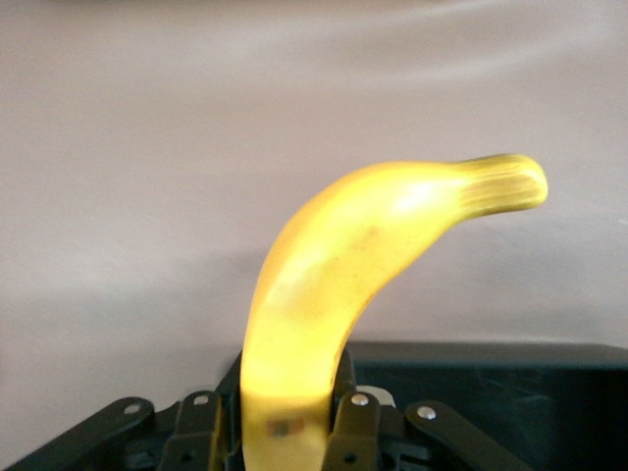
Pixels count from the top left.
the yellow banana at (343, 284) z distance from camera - 120 millimeters
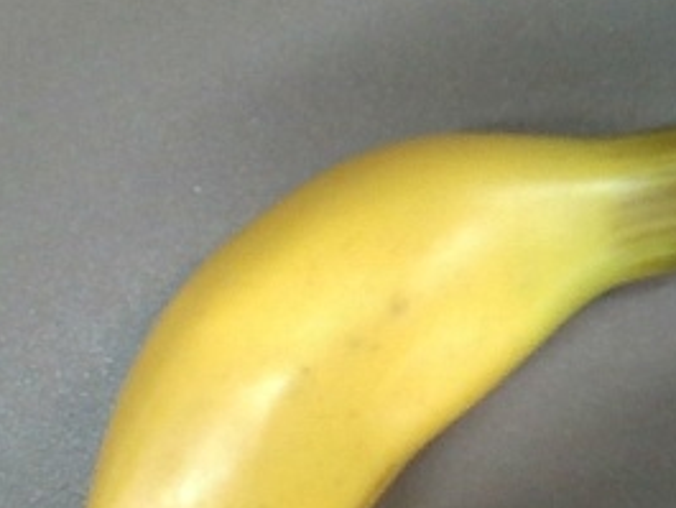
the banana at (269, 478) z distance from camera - 118 millimeters
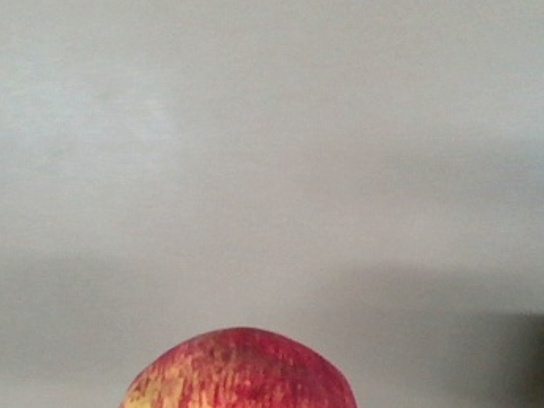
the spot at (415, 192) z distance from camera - 325 millimeters
